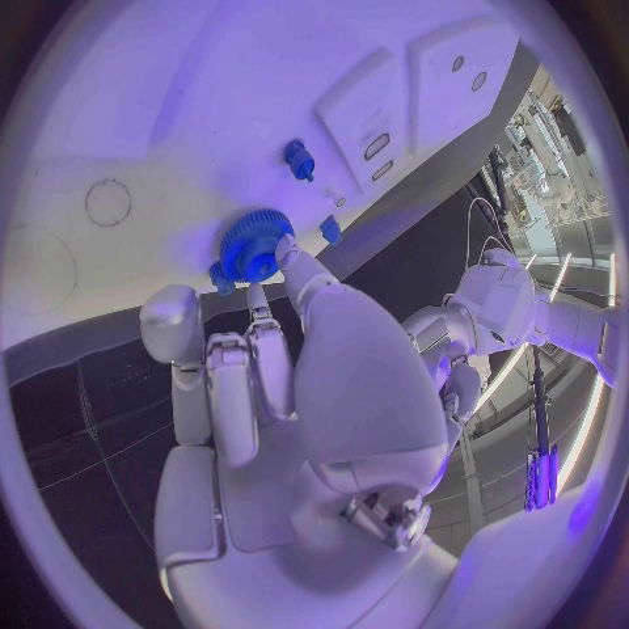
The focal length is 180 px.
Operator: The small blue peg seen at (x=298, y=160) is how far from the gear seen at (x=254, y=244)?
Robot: Roughly 0.055 m in a straight line.
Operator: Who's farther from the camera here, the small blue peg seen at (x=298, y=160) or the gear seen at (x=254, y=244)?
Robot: Probably the gear.
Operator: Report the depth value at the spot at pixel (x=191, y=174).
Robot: The spot at pixel (x=191, y=174) sits about 0.065 m away.
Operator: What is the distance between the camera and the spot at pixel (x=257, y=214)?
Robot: That's 0.114 m.
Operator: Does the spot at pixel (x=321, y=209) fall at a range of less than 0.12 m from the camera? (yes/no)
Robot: No.
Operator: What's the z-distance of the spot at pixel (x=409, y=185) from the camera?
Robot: The spot at pixel (x=409, y=185) sits about 0.218 m away.
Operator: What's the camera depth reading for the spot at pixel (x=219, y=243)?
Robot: Maybe 0.122 m.
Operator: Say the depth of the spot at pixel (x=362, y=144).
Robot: It's about 0.102 m away.
